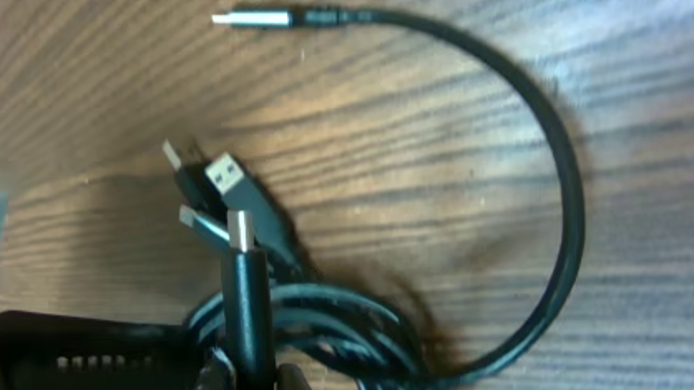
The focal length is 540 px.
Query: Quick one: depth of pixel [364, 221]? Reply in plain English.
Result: Pixel [364, 221] sits 7 inches from the camera.
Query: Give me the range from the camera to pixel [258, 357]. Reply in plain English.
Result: In camera coordinates, pixel [258, 357] has a depth of 3 inches.
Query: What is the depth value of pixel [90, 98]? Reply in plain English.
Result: The estimated depth of pixel [90, 98] from the camera is 9 inches.
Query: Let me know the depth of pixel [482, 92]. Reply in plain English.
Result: From where the picture was taken, pixel [482, 92] is about 6 inches away.
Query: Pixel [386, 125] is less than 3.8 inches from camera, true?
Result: No.
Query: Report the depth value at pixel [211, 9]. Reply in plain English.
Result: The picture puts pixel [211, 9] at a depth of 8 inches.
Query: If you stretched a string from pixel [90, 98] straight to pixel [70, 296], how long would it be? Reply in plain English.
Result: In the real scene, pixel [90, 98] and pixel [70, 296] are separated by 4 inches, point to point.
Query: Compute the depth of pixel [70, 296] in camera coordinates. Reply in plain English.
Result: Seen from the camera, pixel [70, 296] lies at a depth of 11 inches.
